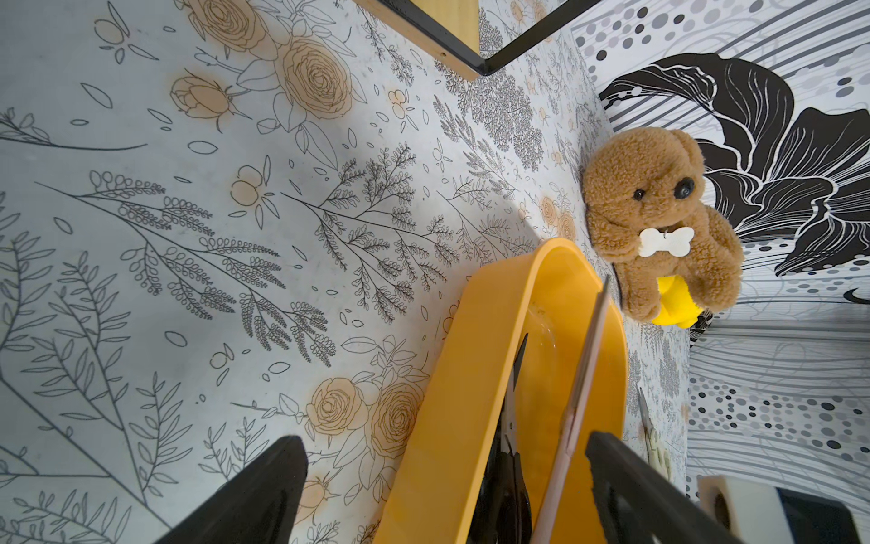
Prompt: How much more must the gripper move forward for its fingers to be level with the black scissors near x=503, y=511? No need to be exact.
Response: 4cm.

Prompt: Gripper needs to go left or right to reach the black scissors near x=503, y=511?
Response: Right.

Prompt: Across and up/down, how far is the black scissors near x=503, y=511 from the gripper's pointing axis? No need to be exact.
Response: Right by 4cm and down by 11cm.

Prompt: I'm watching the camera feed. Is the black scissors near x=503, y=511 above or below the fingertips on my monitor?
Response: Below.

